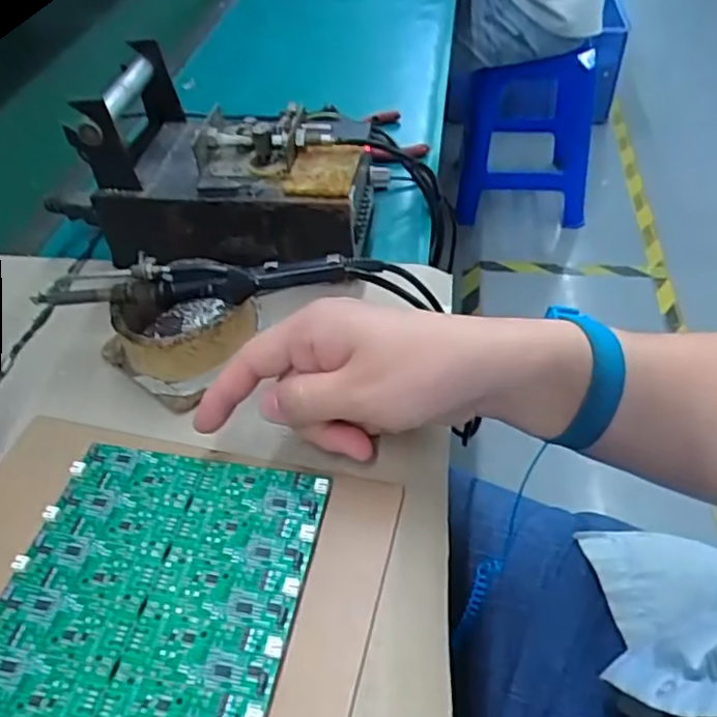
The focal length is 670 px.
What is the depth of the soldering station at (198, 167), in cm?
47.4
